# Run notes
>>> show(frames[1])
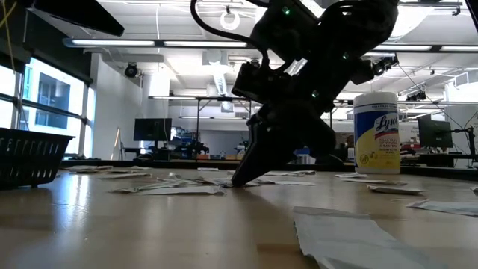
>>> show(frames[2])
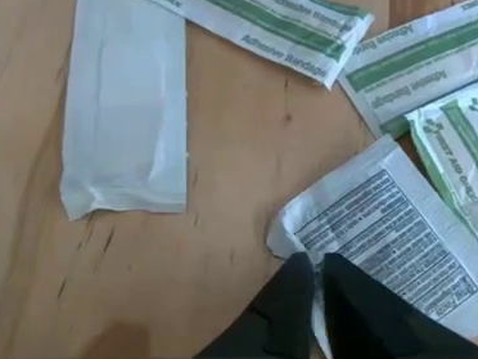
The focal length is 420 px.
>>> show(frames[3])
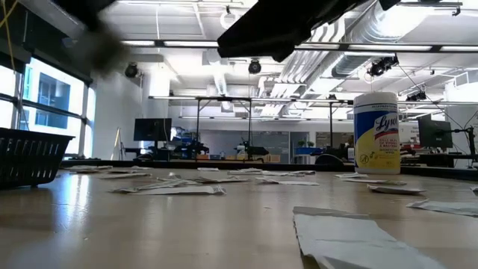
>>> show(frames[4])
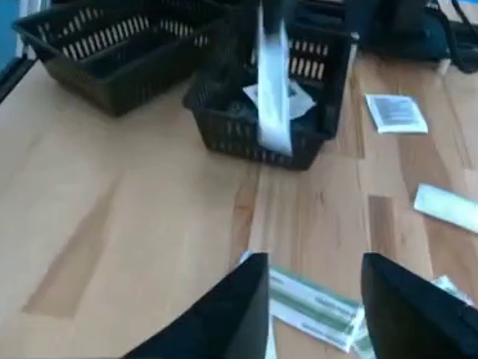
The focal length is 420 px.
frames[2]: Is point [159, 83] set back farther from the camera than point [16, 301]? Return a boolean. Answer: True
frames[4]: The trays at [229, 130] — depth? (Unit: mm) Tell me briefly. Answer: Looks like 322 mm.
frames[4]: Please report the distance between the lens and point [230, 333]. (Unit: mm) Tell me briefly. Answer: It's 64 mm away.
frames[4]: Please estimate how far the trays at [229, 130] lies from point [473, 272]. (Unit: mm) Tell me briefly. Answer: I get 208 mm.
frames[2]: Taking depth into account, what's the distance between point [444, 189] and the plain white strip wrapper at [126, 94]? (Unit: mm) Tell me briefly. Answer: The distance is about 96 mm.
